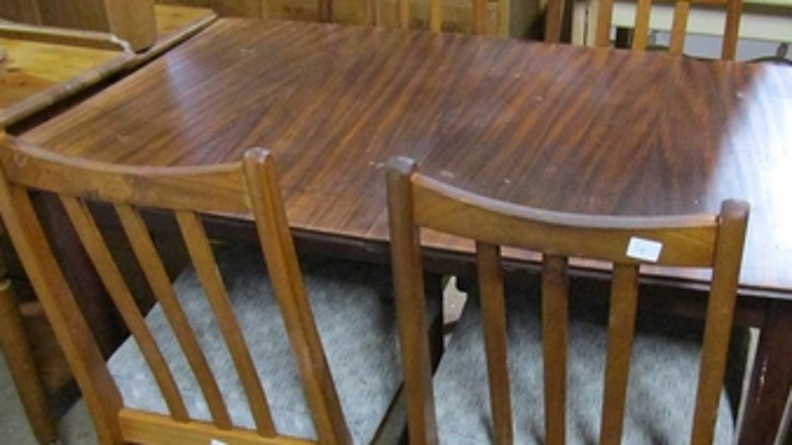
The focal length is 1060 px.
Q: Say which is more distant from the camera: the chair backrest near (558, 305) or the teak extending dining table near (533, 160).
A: the teak extending dining table
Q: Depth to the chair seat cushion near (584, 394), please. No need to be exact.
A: around 63 inches
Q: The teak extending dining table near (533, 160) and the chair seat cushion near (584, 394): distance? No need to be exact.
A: around 14 inches
